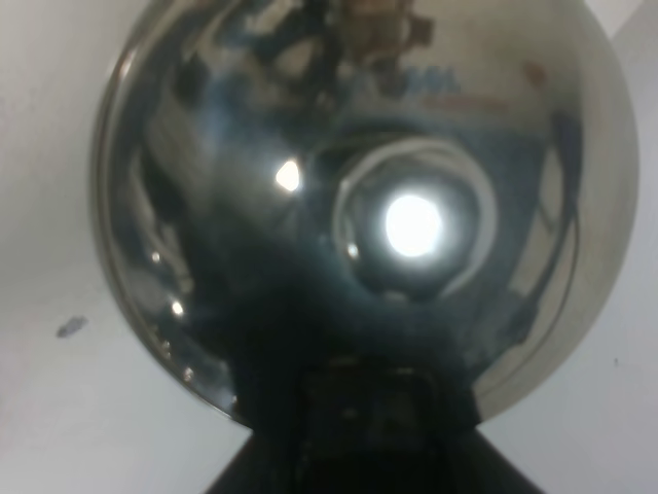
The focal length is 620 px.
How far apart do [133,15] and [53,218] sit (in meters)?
0.08

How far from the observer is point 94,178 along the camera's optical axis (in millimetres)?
206

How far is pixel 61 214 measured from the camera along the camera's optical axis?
215 mm

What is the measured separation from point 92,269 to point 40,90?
0.264ft

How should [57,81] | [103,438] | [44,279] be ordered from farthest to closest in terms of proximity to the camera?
1. [103,438]
2. [44,279]
3. [57,81]

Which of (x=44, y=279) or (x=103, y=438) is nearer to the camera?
(x=44, y=279)

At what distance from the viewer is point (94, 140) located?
20.0cm

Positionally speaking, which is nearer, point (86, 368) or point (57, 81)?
point (57, 81)

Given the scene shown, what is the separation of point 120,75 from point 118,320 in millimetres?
121

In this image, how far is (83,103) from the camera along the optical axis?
0.626 ft

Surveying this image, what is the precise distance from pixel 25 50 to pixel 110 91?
2.6cm

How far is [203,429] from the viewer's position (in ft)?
1.28

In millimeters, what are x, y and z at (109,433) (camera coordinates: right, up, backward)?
(-115, -97, -331)

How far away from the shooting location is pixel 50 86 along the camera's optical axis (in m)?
0.18

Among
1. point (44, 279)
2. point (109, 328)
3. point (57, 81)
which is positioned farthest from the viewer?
point (109, 328)

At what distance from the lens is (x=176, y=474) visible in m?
0.41

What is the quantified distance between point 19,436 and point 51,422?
0.048 ft

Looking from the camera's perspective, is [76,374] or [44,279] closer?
[44,279]

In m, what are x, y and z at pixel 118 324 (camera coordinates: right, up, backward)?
(-0.092, -0.033, -0.273)

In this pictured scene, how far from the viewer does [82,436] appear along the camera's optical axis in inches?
12.52

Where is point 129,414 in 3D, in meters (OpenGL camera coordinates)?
(-0.104, -0.086, -0.328)

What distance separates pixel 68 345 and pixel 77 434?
76mm

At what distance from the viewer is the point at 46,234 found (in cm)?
21.7
